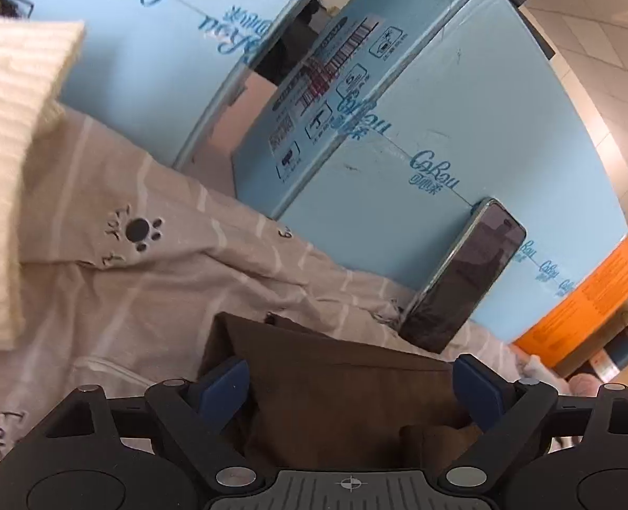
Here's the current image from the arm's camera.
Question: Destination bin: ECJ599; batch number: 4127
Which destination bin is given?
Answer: ECJ599

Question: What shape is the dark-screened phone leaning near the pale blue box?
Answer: A rectangle with rounded corners

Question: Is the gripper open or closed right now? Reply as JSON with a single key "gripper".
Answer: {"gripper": "open"}

Question: If I'm looking through this camera, how far away is pixel [111, 438], in m?
Answer: 0.069 metres, roughly.

Question: please estimate depth for the orange board at [588, 299]
Answer in m.
Answer: Close to 0.581 metres.

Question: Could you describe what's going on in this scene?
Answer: A black gripper with blue pads is positioned over dark brown fabric lying on a beige striped cloth with paw prints. A phone leans against a pale blue cardboard box, with another blue box to its left. Something cream and knitted shows at the left edge, and an orange item is on the right.

Question: Is pixel [504, 179] nearer to the camera than pixel [305, 35], or the other way round?
Answer: It looks like pixel [504, 179] is nearer.

